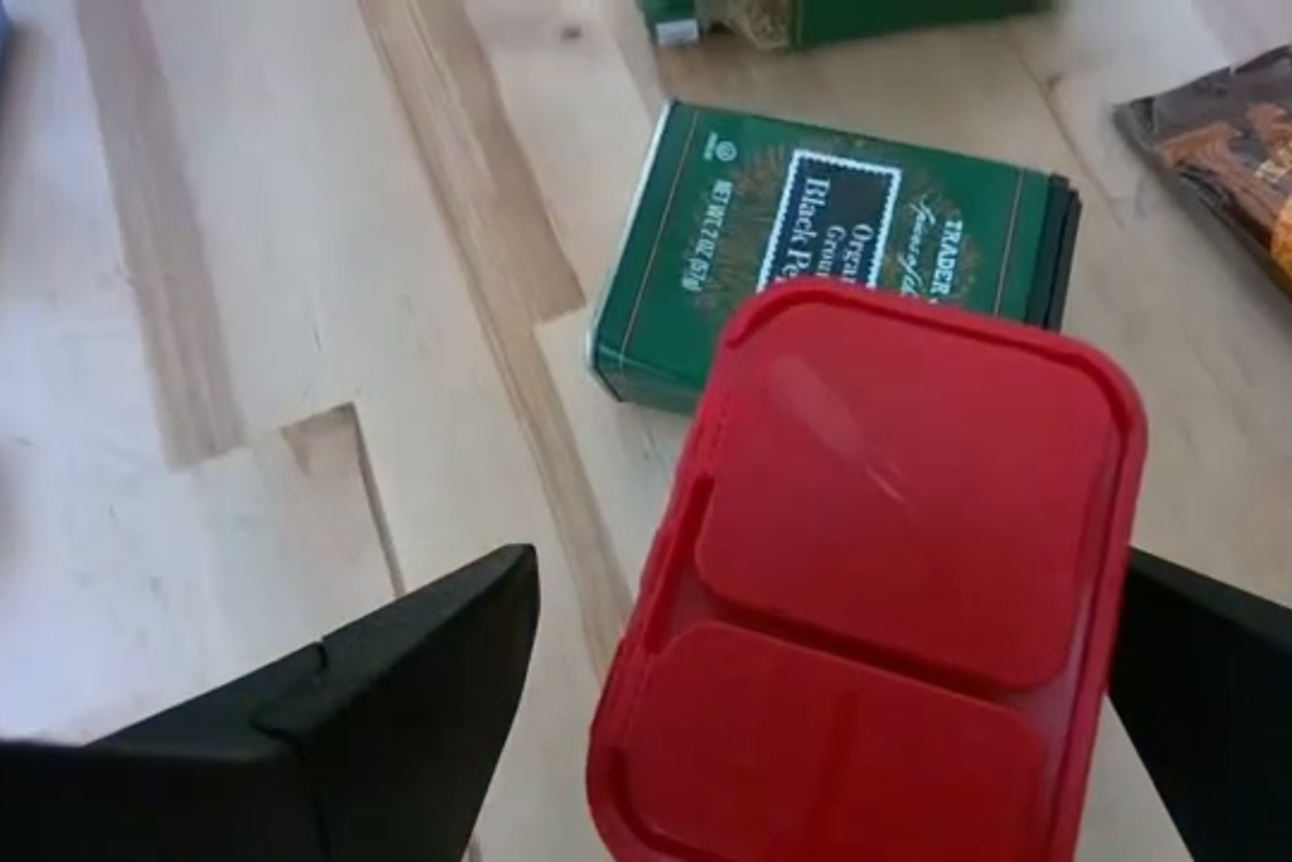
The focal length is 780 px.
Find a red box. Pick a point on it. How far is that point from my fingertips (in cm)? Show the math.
Where the fingertips would meet: pixel (811, 574), depth ~ 11.0 cm
Red box: pixel (845, 719), depth ~ 7.3 cm
Ahead = object depth - fingertip depth = 7.3 - 11.0 = -3.7 cm
Right of the fingertips ~ 0.0 cm
Down from the fingertips ~ 0.7 cm
Total distance = sqrt(ahead**2 + right**2 + down**2) = sqrt((-3.7)**2 + 0.0**2 + 0.7**2) = 3.8 cm
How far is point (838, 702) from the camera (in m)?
0.073
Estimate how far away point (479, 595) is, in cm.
8.7
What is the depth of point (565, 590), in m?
0.159
